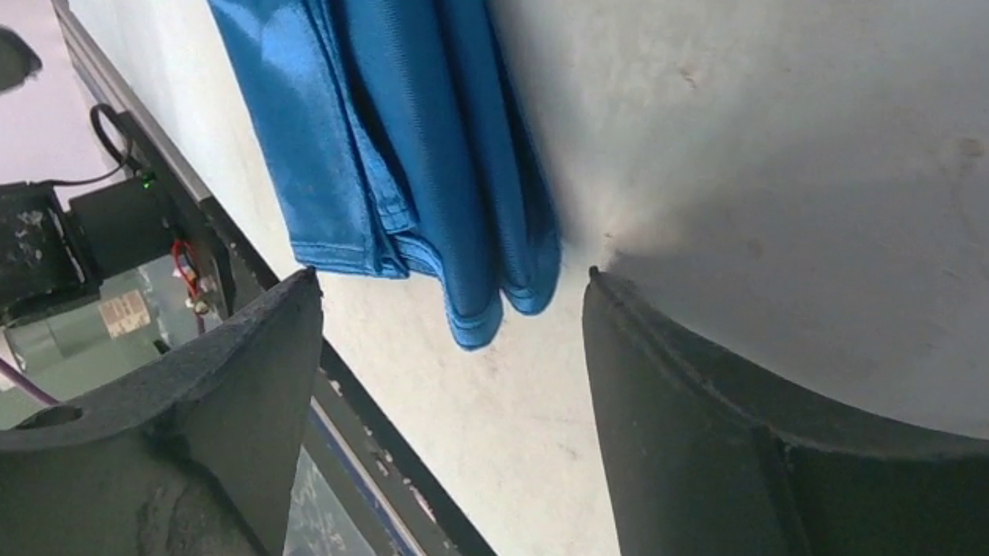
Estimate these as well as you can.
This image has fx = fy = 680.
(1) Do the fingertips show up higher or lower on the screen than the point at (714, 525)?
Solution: higher
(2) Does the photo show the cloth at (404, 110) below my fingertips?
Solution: no
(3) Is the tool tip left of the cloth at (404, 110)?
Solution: no
